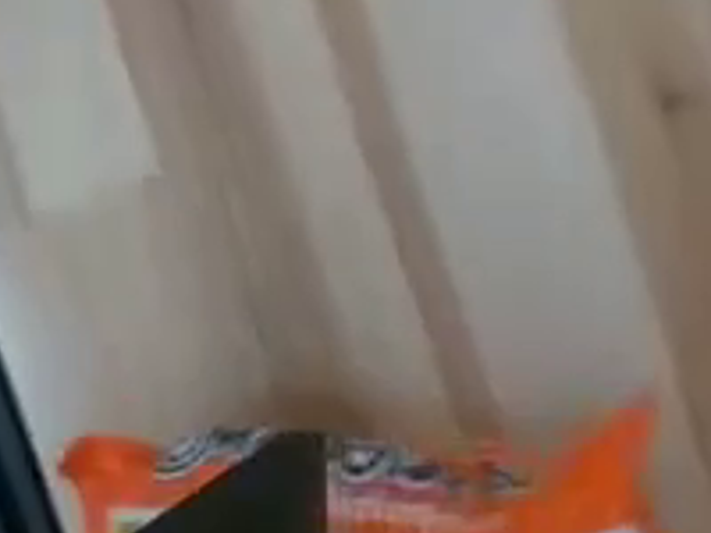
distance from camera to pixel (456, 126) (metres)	0.19
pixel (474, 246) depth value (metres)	0.19
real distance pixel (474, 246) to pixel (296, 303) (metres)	0.03
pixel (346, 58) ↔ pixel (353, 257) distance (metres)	0.03
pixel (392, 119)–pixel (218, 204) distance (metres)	0.04
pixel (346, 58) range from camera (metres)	0.19
